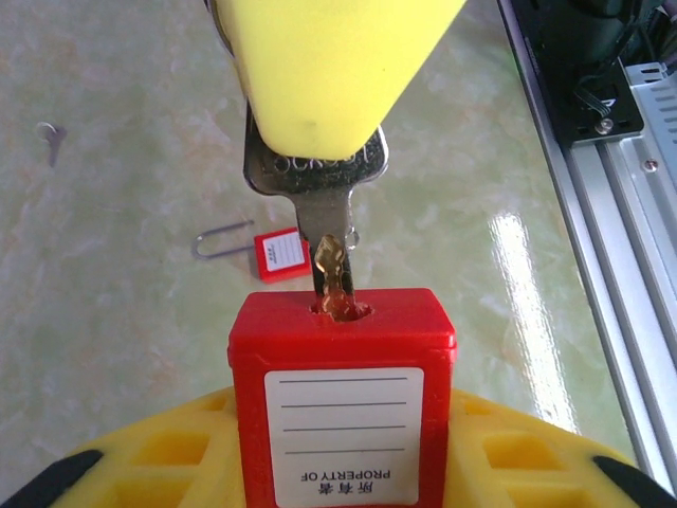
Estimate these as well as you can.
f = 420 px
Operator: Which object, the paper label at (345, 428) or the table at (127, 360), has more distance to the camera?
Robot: The table
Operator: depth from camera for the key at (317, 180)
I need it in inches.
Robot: 2.7 in
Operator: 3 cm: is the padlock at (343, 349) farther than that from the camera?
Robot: Yes
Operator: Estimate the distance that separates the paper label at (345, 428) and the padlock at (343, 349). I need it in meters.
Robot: 0.015 m
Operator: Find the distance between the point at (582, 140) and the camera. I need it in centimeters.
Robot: 35.5 cm
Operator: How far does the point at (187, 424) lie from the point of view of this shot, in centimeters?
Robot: 7.1 cm
